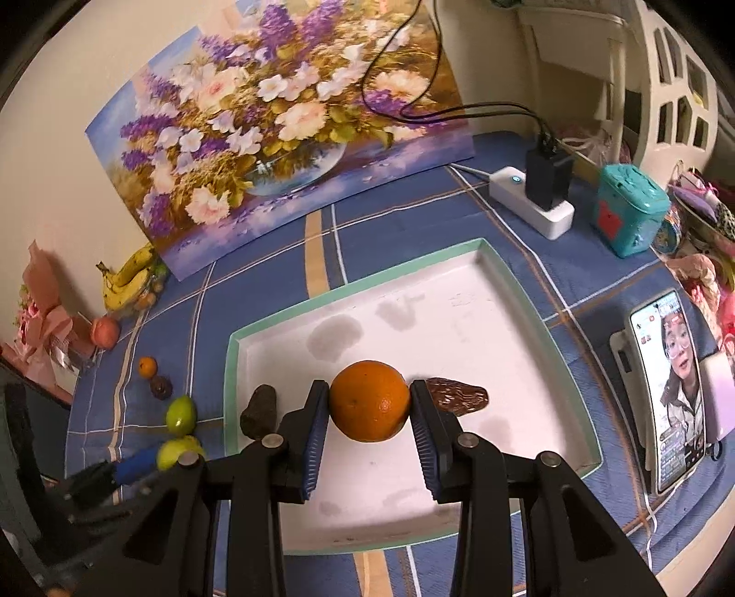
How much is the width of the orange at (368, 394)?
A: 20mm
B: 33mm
B: 33mm

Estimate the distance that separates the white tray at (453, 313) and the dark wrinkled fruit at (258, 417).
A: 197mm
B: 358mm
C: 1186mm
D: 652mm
A: 197mm

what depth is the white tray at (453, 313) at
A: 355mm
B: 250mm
B: 250mm

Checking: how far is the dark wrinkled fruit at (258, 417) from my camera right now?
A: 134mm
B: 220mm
B: 220mm

